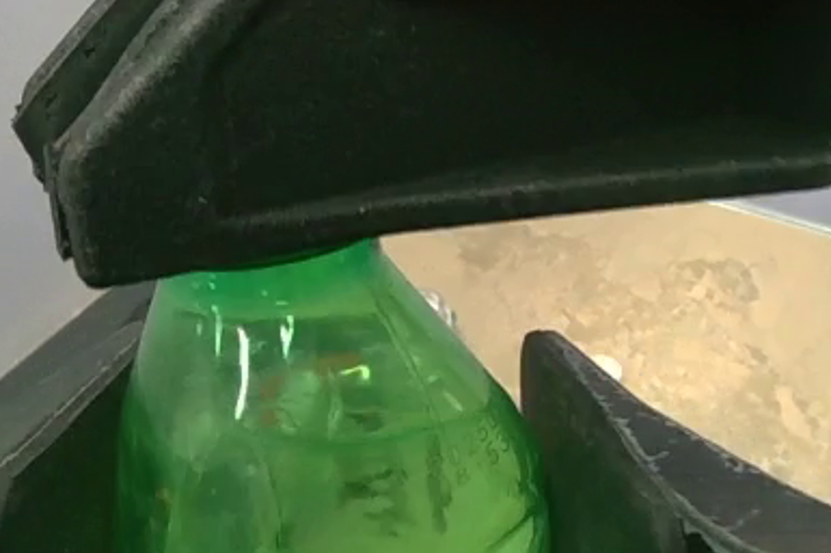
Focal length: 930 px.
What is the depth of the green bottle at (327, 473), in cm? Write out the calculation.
Actual span ~ 5.1 cm
Edges: (121, 473), (540, 473)
Span in the image = 540 - 121 = 419 px
Distance = focal length * actual span / span in the image = 930 * 5.1 / 419 = 11.3 cm
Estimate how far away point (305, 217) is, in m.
0.089
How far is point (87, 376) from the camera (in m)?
0.114
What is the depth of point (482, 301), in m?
0.827
